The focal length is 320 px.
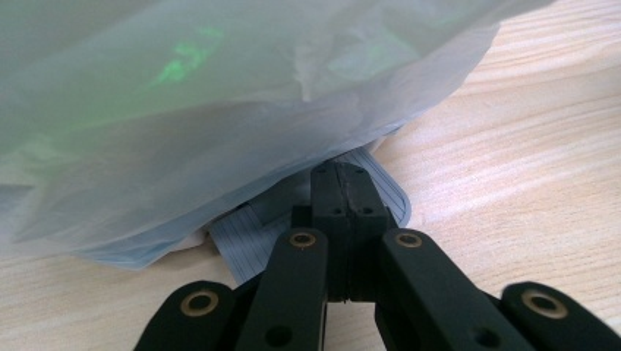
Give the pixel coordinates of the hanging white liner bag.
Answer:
[220,110]

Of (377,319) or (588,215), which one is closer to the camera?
(377,319)

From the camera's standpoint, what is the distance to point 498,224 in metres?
0.125

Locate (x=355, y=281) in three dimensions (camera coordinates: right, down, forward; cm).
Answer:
(1.1, 2.6, 7.9)

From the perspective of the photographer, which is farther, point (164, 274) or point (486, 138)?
point (486, 138)

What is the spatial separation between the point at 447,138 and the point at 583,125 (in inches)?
2.88

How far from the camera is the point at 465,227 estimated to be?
124 millimetres

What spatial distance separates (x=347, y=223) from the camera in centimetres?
7.5

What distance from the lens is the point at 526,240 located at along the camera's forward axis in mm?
121

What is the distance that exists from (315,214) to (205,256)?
5.4 centimetres

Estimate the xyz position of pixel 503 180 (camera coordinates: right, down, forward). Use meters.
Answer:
(0.084, 0.002, 0.138)

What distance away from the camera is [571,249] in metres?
0.119

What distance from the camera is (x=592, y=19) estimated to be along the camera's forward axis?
22.3cm

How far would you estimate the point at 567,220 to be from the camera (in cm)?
12.7

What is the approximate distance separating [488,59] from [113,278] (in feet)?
0.731

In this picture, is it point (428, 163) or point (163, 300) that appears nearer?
point (163, 300)

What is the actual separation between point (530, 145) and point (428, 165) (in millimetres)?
54

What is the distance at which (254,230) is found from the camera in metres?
0.098

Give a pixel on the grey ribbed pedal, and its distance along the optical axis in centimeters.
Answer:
[257, 234], 9.8 centimeters
